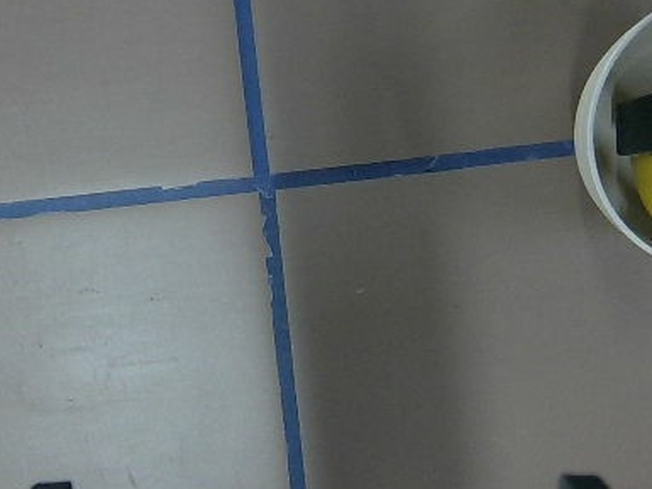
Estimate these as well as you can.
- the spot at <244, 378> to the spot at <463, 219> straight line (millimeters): 169
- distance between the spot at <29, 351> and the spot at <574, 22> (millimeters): 391
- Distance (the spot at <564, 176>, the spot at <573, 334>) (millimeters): 100
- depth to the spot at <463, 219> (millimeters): 496
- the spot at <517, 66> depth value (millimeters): 485
